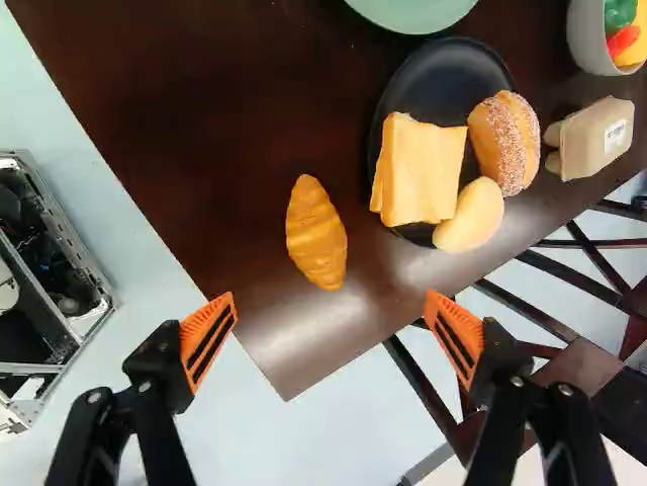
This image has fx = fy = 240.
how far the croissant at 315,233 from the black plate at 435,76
0.236 meters.
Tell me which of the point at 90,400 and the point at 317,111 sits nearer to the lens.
The point at 90,400.
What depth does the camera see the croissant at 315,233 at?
0.254 meters.
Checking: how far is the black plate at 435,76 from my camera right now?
0.283 meters.
